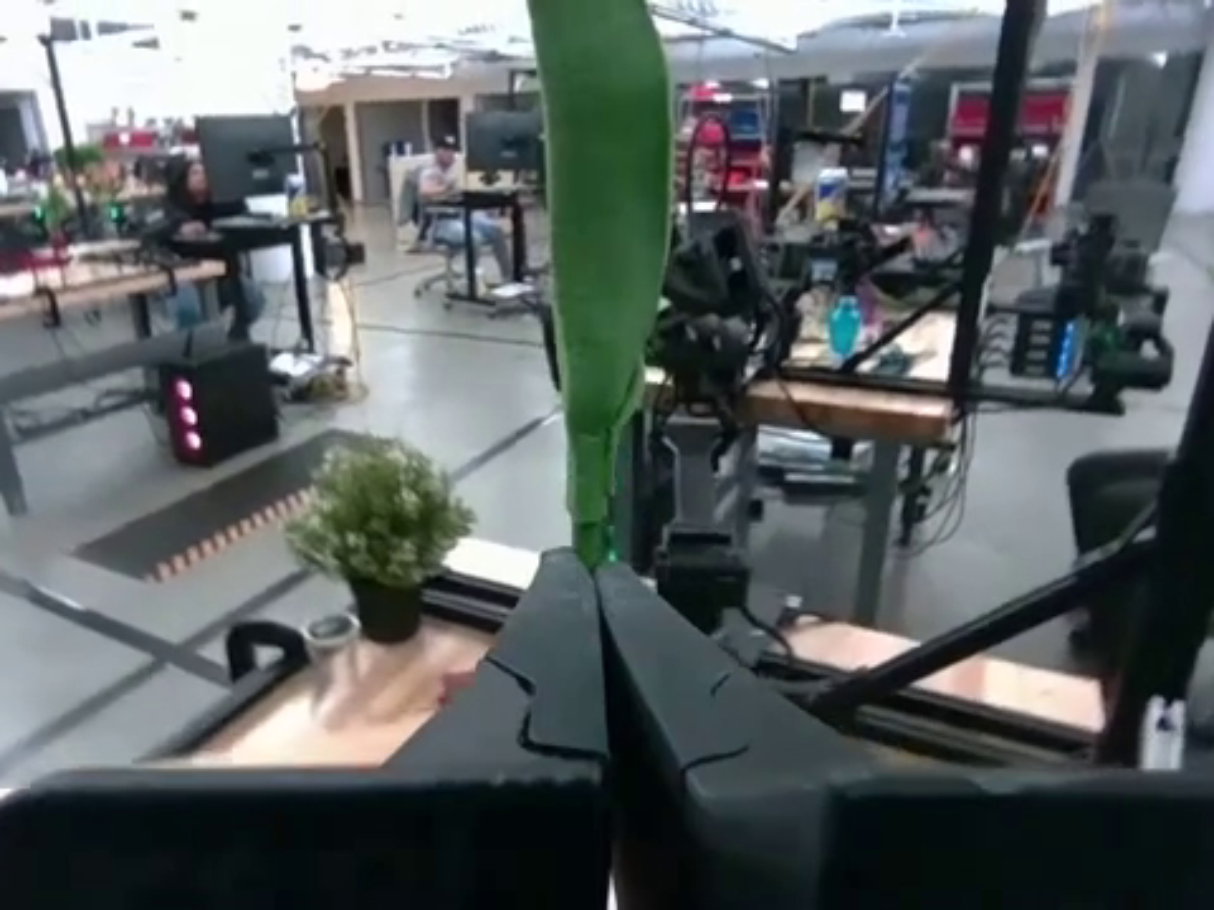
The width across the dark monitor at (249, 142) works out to 0.5m.
